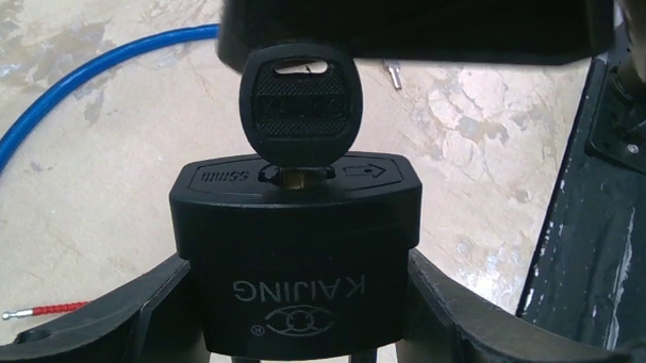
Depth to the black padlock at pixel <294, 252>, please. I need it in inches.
4.0
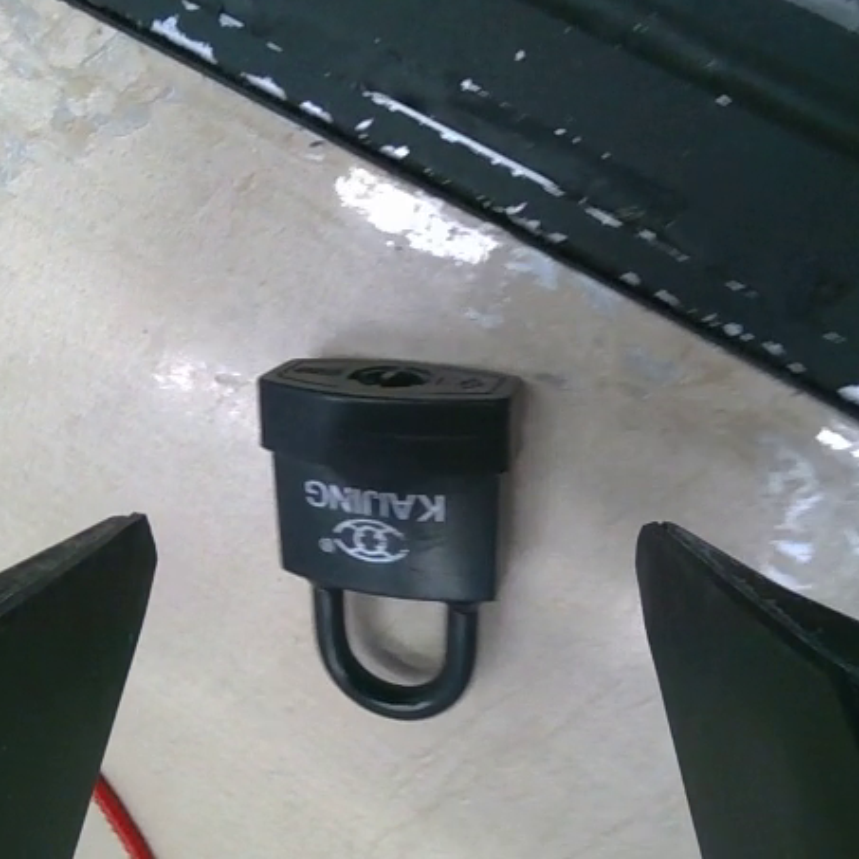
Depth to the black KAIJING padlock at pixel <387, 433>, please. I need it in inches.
6.5
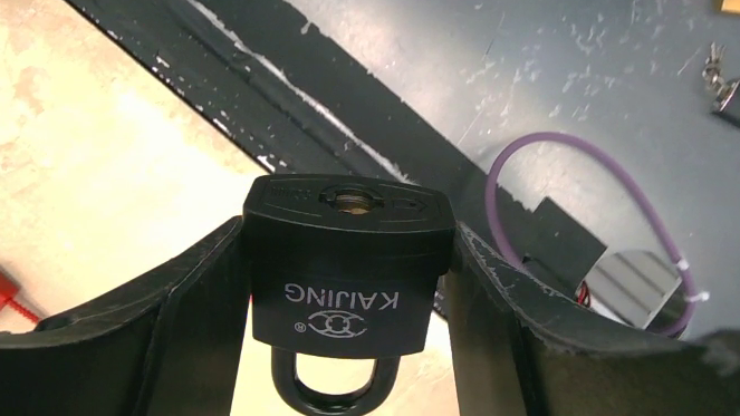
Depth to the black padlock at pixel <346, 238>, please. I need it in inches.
4.6
